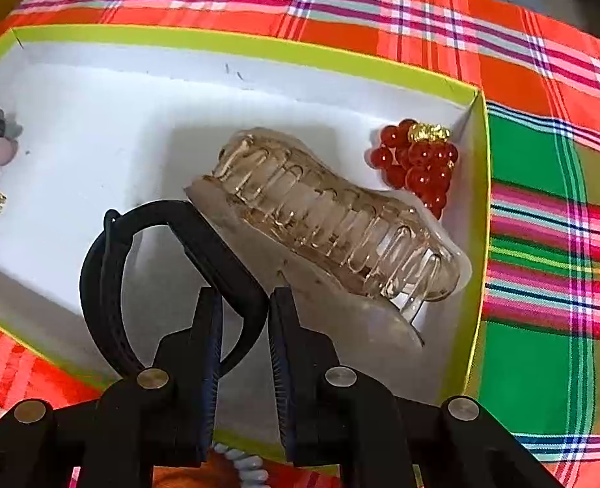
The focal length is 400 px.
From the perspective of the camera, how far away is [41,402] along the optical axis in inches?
2.52

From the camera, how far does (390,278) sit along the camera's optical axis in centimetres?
10.3

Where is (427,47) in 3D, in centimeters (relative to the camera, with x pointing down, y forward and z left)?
(-11.3, 21.0, -8.0)

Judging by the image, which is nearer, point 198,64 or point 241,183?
point 241,183

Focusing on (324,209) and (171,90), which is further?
(171,90)

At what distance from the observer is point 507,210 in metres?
0.166

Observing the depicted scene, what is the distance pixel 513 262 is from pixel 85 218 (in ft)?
0.617

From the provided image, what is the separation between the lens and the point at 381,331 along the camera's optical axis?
102 mm

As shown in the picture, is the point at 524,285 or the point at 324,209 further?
the point at 524,285

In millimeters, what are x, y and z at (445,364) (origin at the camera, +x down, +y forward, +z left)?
(39, 120, -48)

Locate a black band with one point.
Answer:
(114, 278)

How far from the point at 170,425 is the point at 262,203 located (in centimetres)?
6.4

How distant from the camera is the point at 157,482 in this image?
118 millimetres

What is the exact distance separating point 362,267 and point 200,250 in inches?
2.12

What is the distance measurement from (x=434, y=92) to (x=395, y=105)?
2.0 cm

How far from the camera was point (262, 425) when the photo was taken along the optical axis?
5.02 inches

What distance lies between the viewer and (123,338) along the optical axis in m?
0.122

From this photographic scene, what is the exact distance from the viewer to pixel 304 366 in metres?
0.087
